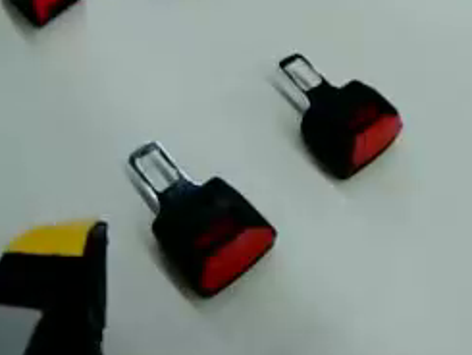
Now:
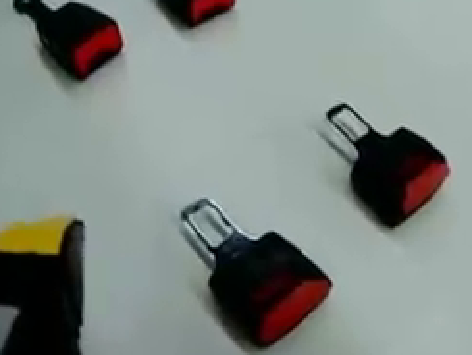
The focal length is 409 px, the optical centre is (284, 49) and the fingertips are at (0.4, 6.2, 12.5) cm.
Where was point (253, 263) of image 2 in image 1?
[197, 209]
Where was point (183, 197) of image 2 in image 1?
[133, 142]
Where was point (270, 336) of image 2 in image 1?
[213, 285]
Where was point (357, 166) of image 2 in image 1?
[307, 116]
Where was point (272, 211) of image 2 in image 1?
[218, 156]
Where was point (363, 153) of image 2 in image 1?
[314, 103]
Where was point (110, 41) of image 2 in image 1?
out of view
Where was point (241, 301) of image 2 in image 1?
[184, 248]
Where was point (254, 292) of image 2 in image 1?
[197, 239]
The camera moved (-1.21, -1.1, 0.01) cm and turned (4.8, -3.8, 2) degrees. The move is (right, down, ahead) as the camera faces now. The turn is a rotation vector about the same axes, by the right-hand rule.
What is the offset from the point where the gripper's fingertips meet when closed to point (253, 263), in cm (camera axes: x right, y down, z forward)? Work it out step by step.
Same point in image 1: (197, 209)
Lens distortion: too large to triangulate
Estimated depth ~ 17.9 cm
Right of the camera ~ -1.5 cm
Down from the camera ~ 10.4 cm
From the fingertips = (right, down, depth) - fingertips = (-1.5, 10.4, 17.9) - (0.4, 6.2, 12.5) = (-1.9, 4.2, 5.4) cm
Would the fingertips close on that exact spot? no
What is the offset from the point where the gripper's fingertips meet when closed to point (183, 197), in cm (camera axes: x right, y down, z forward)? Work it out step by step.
Same point in image 1: (133, 142)
Lens distortion: too large to triangulate
Estimated depth ~ 22.8 cm
Right of the camera ~ -6.0 cm
Down from the camera ~ 8.8 cm
From the fingertips = (right, down, depth) - fingertips = (-6.0, 8.8, 22.8) - (0.4, 6.2, 12.5) = (-6.4, 2.6, 10.3) cm
Would the fingertips close on that exact spot? no
